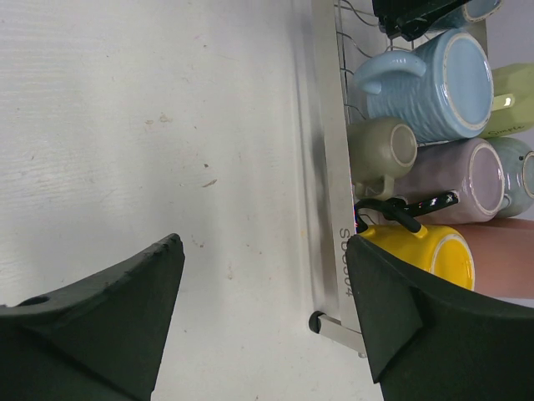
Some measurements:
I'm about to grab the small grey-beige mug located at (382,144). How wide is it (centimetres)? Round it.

~6 cm

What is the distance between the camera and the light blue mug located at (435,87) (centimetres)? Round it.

~28 cm

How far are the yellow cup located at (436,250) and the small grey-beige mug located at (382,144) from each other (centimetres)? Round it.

~10 cm

